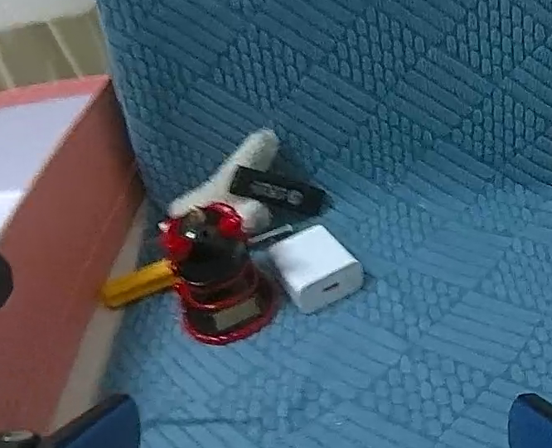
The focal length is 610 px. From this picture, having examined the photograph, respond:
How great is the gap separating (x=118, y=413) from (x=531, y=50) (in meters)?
0.42

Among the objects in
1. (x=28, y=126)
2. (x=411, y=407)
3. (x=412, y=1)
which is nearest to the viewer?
(x=411, y=407)

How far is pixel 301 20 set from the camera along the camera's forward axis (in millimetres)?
448

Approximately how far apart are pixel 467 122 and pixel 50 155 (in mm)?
331

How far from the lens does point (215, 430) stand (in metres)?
0.38

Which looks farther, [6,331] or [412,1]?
[412,1]

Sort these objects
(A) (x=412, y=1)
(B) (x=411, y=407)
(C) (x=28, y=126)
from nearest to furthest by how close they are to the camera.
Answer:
(B) (x=411, y=407), (A) (x=412, y=1), (C) (x=28, y=126)

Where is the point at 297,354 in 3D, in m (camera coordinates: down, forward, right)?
(0.091, 0.420, 0.014)

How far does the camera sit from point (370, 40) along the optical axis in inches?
17.84

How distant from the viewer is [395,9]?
17.14 inches

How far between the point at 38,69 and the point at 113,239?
1.657 feet

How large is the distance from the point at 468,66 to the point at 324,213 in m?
0.17

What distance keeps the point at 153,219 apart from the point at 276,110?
0.15 m

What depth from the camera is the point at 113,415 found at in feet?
0.38

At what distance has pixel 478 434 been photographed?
34.8cm

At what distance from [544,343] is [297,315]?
0.18m

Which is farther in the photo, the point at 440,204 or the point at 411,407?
the point at 440,204

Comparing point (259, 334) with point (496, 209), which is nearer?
point (259, 334)

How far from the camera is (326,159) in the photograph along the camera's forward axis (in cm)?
51.7

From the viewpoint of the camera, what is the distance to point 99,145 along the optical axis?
0.51 metres

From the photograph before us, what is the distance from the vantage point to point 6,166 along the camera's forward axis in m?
0.62

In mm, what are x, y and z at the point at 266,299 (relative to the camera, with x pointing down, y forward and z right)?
(56, 455, -7)

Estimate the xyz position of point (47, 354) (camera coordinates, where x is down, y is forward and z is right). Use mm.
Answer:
(93, 417, -167)
